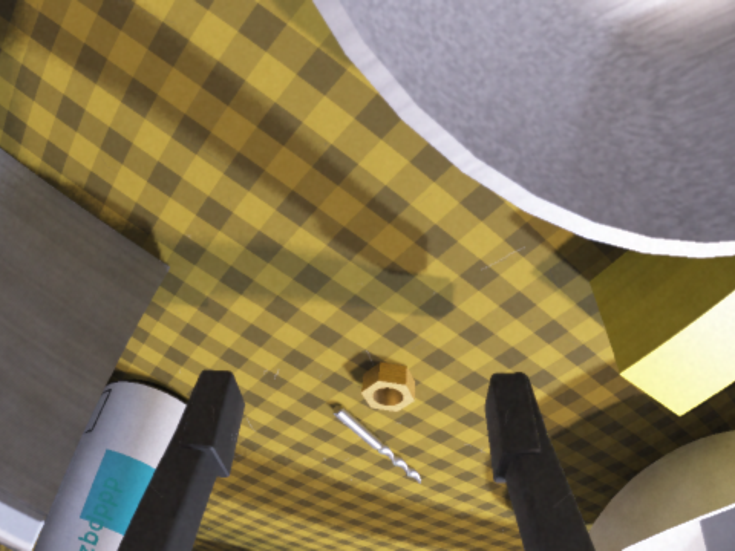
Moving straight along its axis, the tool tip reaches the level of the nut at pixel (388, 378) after 27mm.
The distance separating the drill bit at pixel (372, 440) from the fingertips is 79mm.
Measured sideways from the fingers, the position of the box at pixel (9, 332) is 85mm to the left.
